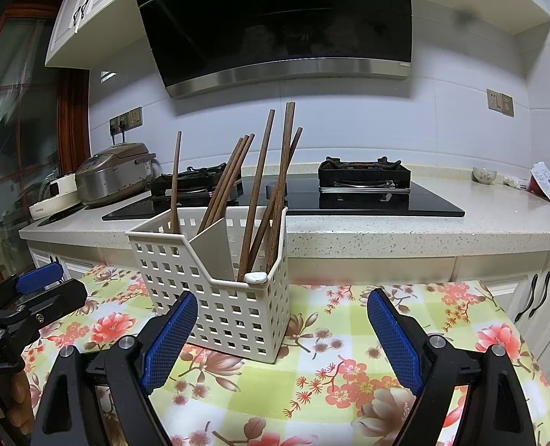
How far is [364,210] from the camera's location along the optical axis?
36.4cm

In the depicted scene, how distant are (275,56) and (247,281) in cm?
76.5

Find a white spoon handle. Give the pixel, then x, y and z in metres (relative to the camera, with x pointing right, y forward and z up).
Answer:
(256, 278), at (-0.014, 0.171, -0.041)

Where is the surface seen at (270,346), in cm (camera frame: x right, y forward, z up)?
(-0.6, 20.4, -11.7)

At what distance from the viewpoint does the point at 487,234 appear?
0.805 ft

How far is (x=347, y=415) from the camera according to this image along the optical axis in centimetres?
14.7

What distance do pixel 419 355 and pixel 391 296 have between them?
27.5 centimetres

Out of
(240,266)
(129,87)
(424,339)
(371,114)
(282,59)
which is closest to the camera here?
(424,339)

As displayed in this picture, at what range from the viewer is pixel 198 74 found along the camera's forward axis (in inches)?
28.32

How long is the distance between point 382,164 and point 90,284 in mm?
719

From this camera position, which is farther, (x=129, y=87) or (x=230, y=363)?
(x=129, y=87)

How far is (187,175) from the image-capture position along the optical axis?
616 millimetres

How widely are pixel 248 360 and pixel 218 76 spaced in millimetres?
863

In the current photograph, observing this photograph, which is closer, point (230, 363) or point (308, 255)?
point (230, 363)

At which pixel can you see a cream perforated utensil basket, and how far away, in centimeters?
(220, 284), 18.6 centimeters

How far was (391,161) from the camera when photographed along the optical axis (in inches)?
31.24

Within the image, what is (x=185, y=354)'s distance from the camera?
0.759 feet

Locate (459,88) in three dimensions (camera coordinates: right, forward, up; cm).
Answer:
(72.8, 61.4, 55.3)

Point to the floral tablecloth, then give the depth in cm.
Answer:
(320,392), 17.7 cm

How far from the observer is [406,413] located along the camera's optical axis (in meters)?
0.133
